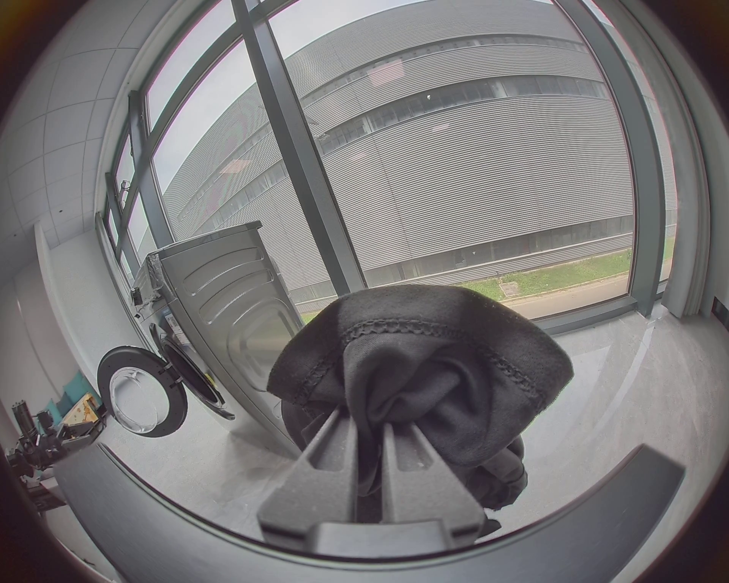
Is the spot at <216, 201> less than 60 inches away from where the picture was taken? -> yes
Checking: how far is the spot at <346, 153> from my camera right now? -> 26.7 inches
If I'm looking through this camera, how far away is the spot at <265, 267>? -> 25.1 inches
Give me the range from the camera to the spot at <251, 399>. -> 18.7 inches
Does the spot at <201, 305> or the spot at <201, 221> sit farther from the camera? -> the spot at <201, 221>
